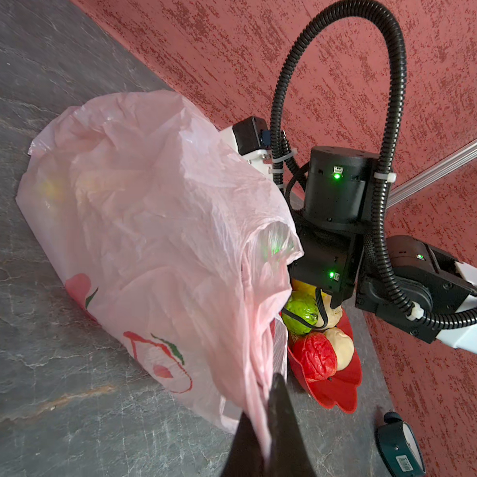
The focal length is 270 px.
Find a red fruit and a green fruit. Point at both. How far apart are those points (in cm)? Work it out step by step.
Red fruit: pixel (313, 351), depth ~ 41.7 cm
Green fruit: pixel (303, 305), depth ~ 44.8 cm
Gap across the image ~ 6.2 cm
Depth gap = 44.8 - 41.7 = 3.1 cm
Total distance = sqrt(gap across the image**2 + depth gap**2) = sqrt(6.2**2 + 3.1**2) = 6.9 cm
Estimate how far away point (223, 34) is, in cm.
51.4
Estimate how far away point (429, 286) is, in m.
0.223
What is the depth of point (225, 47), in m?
0.532
